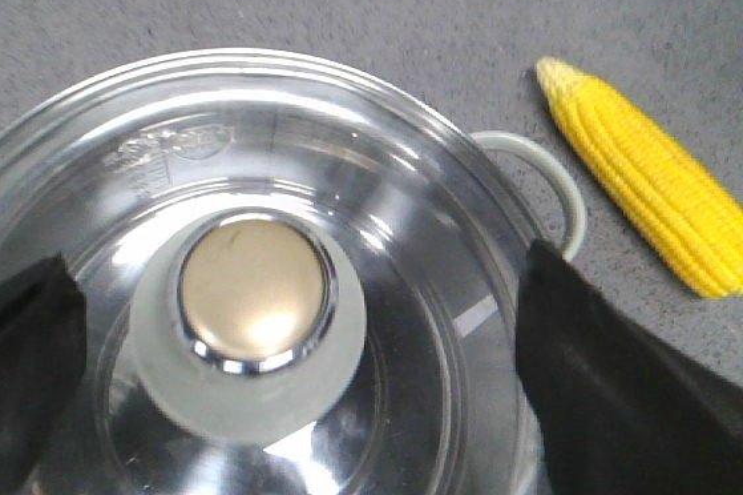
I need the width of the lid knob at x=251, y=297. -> 38 mm
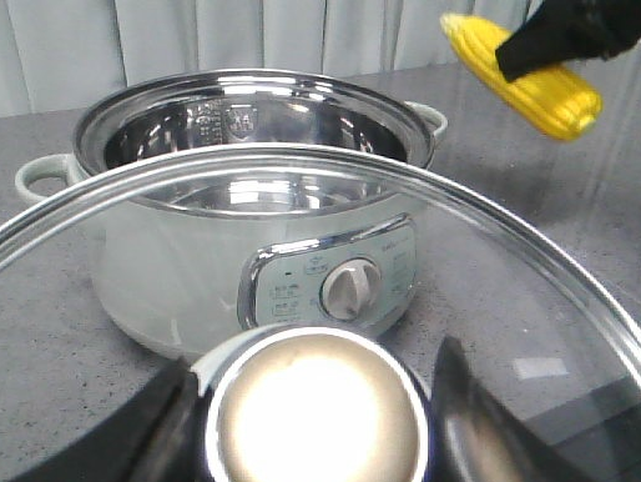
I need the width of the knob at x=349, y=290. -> 40 mm
